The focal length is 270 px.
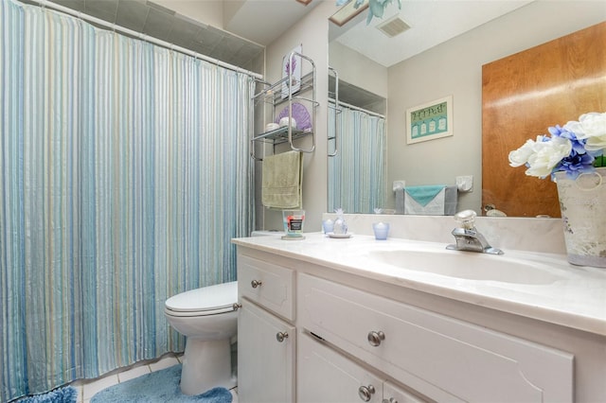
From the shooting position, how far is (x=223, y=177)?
6.10 ft

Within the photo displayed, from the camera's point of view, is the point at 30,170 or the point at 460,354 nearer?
the point at 460,354

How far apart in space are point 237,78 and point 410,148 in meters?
1.37

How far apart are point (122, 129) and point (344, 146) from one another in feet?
3.99

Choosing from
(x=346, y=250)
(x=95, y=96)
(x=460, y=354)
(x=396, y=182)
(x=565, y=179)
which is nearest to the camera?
(x=460, y=354)

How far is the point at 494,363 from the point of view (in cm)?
43

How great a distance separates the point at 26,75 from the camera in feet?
4.12

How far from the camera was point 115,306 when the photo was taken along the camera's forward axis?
1464 millimetres

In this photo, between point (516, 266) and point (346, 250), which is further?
point (346, 250)

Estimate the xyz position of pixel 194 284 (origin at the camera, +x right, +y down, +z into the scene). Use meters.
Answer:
(-0.69, 0.52, 1.73)

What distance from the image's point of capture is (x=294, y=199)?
160cm

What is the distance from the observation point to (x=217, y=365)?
53.7 inches

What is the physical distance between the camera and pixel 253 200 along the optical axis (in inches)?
79.9

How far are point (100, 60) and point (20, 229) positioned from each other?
0.92 m

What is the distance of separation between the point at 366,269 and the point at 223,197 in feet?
4.68

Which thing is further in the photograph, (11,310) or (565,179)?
(11,310)

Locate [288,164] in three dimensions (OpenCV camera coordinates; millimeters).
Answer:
(-88, -224, 1638)

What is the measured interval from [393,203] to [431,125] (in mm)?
348

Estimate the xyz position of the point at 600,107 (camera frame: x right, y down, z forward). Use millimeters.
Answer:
(777, -246, 715)

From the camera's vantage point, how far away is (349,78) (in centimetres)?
141

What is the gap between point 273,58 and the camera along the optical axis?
199 cm

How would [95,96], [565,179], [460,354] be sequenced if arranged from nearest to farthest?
[460,354] → [565,179] → [95,96]

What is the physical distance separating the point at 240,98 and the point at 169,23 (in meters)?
0.62
